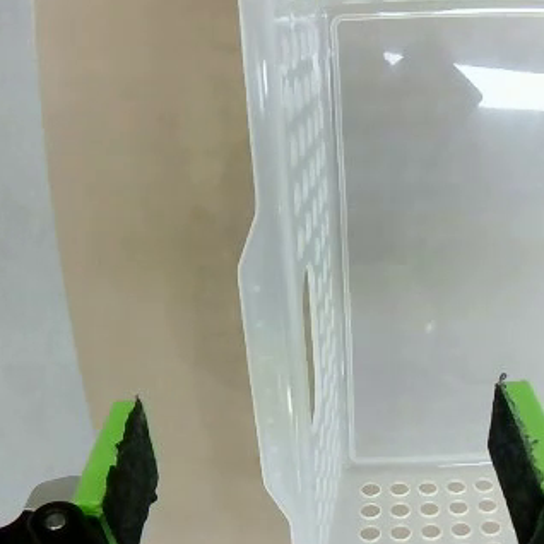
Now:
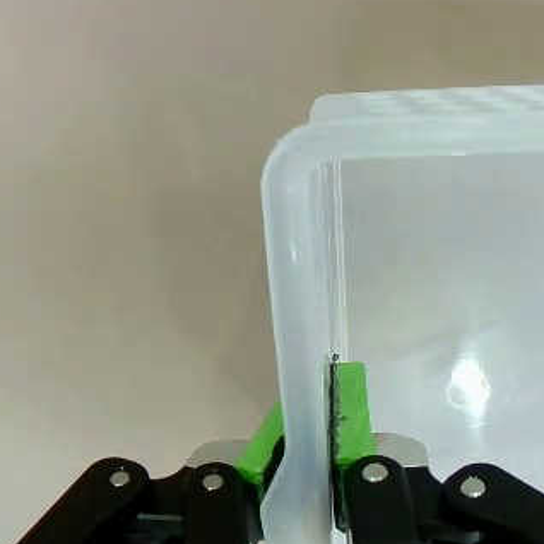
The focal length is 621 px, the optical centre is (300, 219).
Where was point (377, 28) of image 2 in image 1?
out of view
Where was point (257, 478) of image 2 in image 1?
on the gripper
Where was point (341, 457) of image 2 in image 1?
on the gripper
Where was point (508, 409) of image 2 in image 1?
out of view
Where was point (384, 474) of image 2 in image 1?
on the gripper
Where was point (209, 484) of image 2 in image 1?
on the gripper
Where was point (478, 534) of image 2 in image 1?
on the gripper
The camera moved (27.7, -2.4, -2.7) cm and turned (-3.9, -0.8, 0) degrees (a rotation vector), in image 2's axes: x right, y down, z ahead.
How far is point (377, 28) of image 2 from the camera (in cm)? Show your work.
Same point in image 1: out of view, so can't triangulate
Depth by eye ≈ 17.9 cm
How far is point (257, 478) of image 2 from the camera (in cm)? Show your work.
Same point in image 1: it moves with the camera, so can't triangulate
Depth by eye ≈ 10.8 cm
